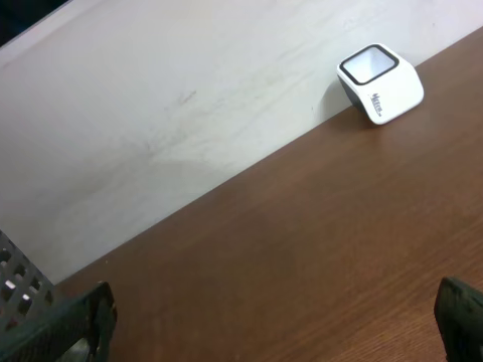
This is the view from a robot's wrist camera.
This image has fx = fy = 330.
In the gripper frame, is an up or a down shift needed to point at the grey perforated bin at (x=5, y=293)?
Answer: down
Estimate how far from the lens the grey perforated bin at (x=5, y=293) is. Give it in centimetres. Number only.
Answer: 32.2
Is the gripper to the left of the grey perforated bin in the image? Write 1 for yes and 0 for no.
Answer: 0
